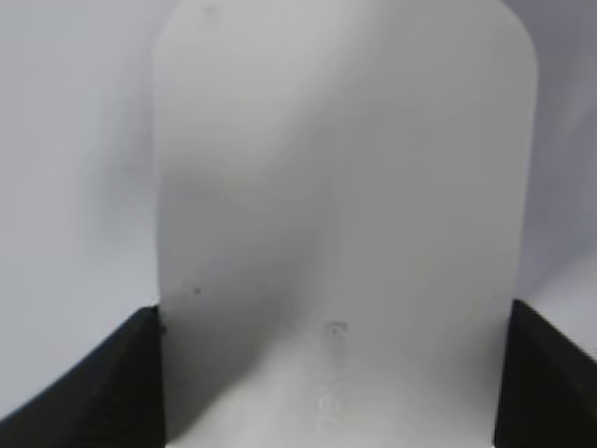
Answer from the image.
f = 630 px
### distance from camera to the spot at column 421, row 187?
~10.6 cm

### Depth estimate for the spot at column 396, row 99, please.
~10.2 cm

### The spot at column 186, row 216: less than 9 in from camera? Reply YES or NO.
YES

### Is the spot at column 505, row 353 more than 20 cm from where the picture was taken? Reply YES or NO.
NO

